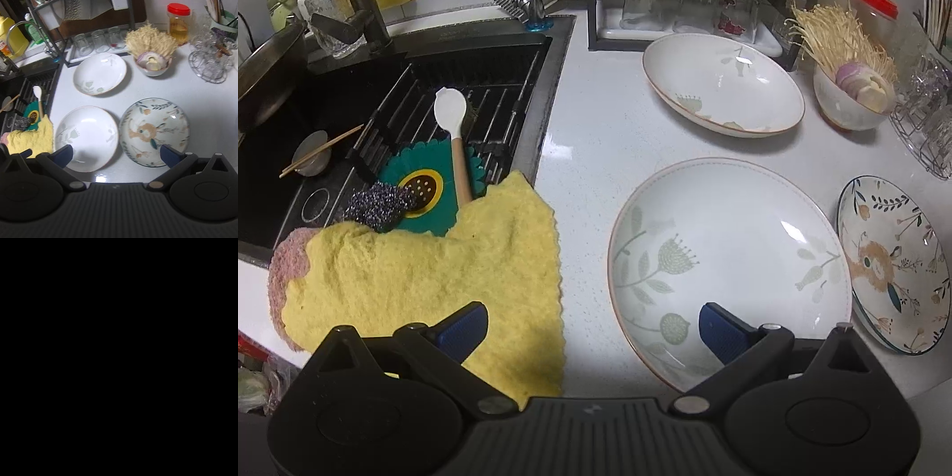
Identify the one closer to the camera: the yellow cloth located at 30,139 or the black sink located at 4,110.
the yellow cloth

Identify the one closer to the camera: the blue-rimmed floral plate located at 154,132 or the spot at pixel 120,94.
the blue-rimmed floral plate located at 154,132

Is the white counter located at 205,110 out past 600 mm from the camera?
no

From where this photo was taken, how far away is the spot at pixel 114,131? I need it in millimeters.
346 mm

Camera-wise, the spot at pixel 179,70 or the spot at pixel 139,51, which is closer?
the spot at pixel 139,51

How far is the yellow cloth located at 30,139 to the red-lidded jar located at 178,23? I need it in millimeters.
692 mm

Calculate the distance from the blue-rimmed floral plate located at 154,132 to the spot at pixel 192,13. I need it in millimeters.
489 mm

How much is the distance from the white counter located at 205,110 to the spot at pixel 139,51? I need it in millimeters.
269 mm

